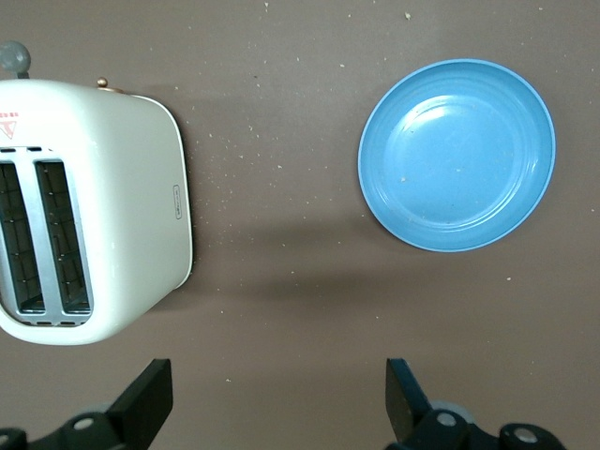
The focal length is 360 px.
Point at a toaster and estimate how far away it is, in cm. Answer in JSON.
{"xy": [113, 206], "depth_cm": 29.0}
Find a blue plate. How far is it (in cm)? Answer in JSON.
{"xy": [457, 155], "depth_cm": 39.0}
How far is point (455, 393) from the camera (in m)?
0.461
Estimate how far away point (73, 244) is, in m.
0.316
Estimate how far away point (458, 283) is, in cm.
42.8
